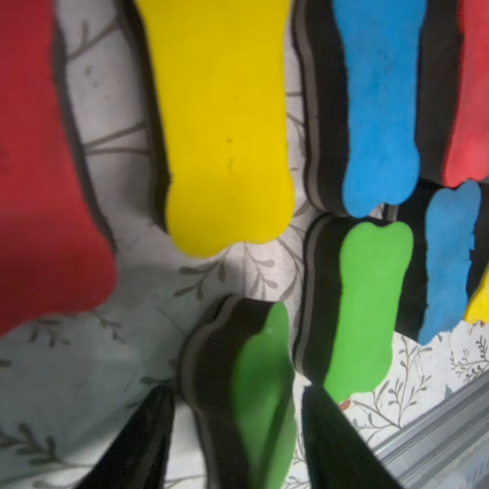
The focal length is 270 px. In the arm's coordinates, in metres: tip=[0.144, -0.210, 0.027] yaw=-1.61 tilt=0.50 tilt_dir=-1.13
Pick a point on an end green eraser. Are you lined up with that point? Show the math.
End green eraser: pixel (262, 359)
Where the gripper would land: (233, 399)
Offset right in the image ≈ 0.005 m
Offset up in the image ≈ 0.020 m
Image right, in the arm's axes = (cos(yaw), sin(yaw)) = (cos(-1.61), sin(-1.61)) = (-0.039, -0.999)
Image up, in the arm's axes = (-sin(yaw), cos(yaw)) = (0.999, -0.039)
Move = offset right * image right + offset up * image up = 0.005 * (-0.039, -0.999) + 0.020 * (0.999, -0.039) = (0.020, -0.006) m
Goal = tip + move = (0.144, -0.210) + (0.020, -0.006) = (0.164, -0.216) m
Distance to move = sqrt(0.020^2 + (-0.006)^2) = 0.021 m
Lined up (within 0.02 m)? 0.021 >= 0.02, so no
